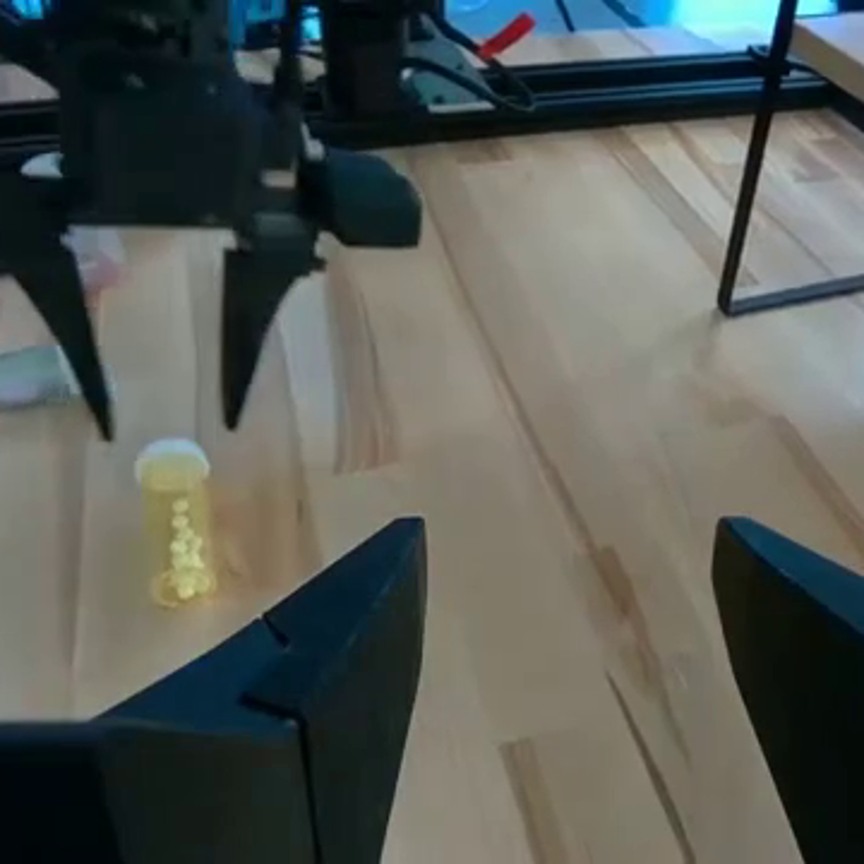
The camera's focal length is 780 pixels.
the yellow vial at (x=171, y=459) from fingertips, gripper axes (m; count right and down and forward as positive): -0.145, 0.064, 0.182
